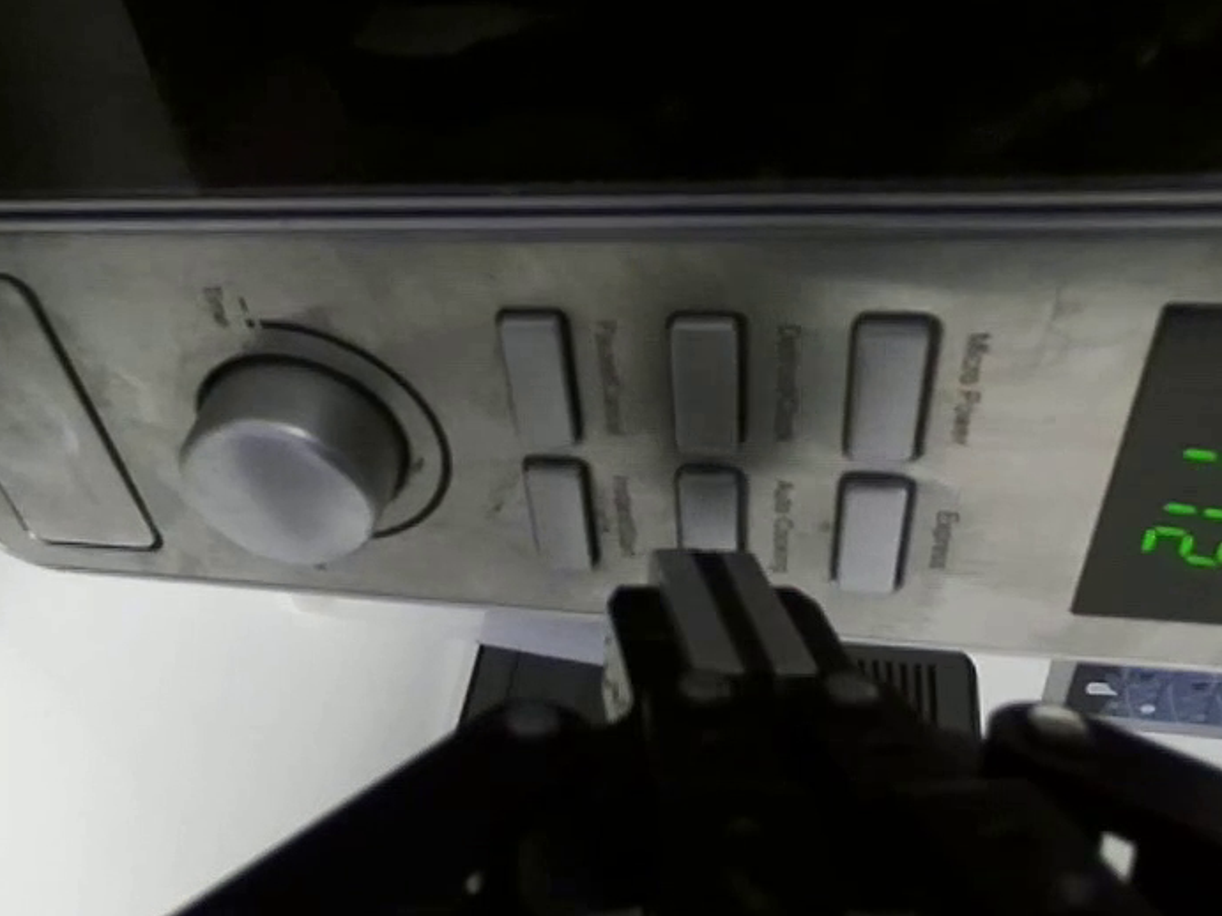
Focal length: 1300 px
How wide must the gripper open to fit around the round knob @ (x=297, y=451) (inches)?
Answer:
1.1 inches
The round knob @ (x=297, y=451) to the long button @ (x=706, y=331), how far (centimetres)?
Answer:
5.6 centimetres
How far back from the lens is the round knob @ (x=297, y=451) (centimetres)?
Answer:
17.0 centimetres
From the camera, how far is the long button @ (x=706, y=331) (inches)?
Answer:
5.9 inches
